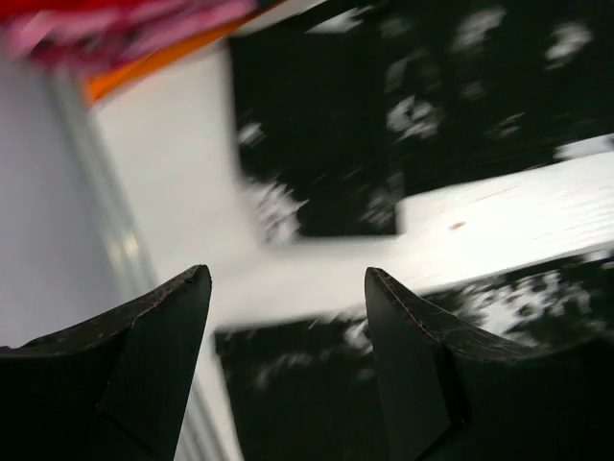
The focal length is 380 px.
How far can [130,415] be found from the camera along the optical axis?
83 mm

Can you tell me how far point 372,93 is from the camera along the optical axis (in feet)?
0.934

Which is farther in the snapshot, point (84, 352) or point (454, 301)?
point (454, 301)

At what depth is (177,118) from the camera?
311 mm

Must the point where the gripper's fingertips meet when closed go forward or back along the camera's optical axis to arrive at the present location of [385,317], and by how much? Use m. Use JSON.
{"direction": "back", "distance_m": 0.036}

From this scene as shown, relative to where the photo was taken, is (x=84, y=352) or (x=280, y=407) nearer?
(x=84, y=352)

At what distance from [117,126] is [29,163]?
7.3 centimetres

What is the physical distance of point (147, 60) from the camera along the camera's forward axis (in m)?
0.296

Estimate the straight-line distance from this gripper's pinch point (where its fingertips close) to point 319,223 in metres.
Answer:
0.153

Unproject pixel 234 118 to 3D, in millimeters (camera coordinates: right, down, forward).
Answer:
(-52, -92, 301)

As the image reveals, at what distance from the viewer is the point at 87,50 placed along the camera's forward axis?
263mm

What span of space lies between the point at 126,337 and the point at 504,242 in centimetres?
28.3

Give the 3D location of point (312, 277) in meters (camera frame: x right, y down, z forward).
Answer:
(0.010, 0.035, 0.309)

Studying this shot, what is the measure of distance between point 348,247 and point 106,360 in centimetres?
24.3

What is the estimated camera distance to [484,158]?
28.0cm

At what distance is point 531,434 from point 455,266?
0.863ft

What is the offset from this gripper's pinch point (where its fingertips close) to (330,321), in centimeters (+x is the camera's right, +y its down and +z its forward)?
(3.1, 5.5, 16.2)

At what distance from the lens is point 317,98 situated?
0.290m

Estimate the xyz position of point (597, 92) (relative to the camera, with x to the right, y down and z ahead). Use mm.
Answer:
(211, -100, 264)

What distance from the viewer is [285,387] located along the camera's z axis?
12.70 inches

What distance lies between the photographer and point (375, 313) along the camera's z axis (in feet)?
0.425

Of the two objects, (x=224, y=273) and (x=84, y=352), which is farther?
(x=224, y=273)

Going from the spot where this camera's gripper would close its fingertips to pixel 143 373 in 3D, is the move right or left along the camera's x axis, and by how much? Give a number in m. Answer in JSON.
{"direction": "left", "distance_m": 0.032}

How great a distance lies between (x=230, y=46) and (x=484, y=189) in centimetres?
22.7

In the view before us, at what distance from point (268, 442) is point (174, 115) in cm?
29.3
